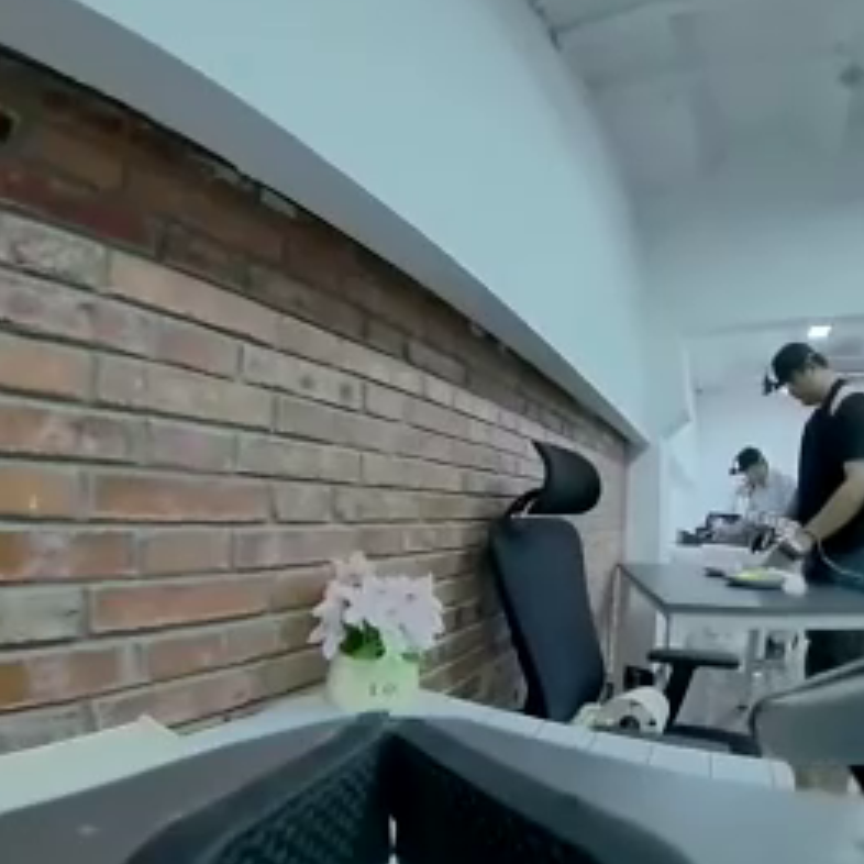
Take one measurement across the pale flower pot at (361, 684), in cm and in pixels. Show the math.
Real span ≈ 11.9 cm
Edges: (328, 684), (417, 684)
Span in pixels = 417 - 328 = 89 px
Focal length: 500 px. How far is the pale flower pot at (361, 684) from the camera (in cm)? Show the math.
Distance from the camera = focal length · real span / span in pixels = 500 · 11.9 / 89 = 66.9 cm
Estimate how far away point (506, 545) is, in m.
1.038
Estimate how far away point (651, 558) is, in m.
2.572
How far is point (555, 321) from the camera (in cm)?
120.1
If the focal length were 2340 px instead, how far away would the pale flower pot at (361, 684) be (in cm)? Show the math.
Distance from the camera = focal length · real span / span in pixels = 2340 · 11.9 / 89 = 312.9 cm
